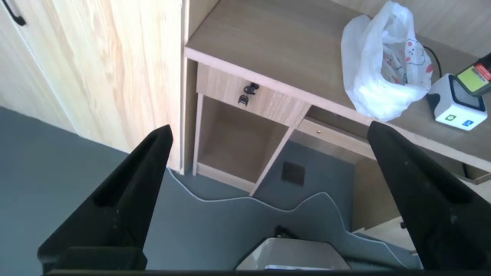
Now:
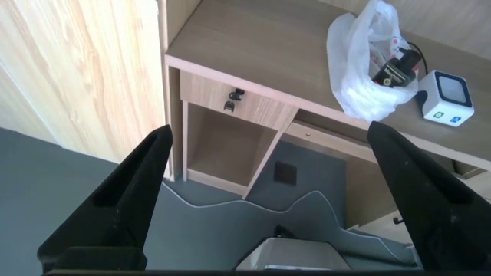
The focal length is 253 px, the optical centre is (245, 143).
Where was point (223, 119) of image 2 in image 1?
[236, 114]
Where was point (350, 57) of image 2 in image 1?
[364, 56]
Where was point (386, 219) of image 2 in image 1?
[392, 223]
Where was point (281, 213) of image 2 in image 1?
[287, 212]
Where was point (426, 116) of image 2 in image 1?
[437, 119]
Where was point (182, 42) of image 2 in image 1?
[202, 36]
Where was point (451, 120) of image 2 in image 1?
[463, 124]
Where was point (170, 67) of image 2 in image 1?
[189, 60]
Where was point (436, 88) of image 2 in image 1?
[449, 91]
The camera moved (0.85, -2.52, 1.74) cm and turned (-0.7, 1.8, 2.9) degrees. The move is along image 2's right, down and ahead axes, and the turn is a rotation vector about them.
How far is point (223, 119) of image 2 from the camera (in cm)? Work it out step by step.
In image 1: (236, 114)
Lens distortion: small
Without the rotation = (236, 114) rotated by (0.7, -1.8, -2.9) degrees = (226, 112)
Shift in y = 112 - 119 = -7 px, too small to triangulate
Depth ≈ 116.3 cm
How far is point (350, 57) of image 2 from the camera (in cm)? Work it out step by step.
In image 1: (364, 56)
Lens distortion: small
Without the rotation = (364, 56) rotated by (0.7, -1.8, -2.9) degrees = (350, 48)
Shift in y = 48 - 57 = -9 px, too small to triangulate
Depth ≈ 51.9 cm
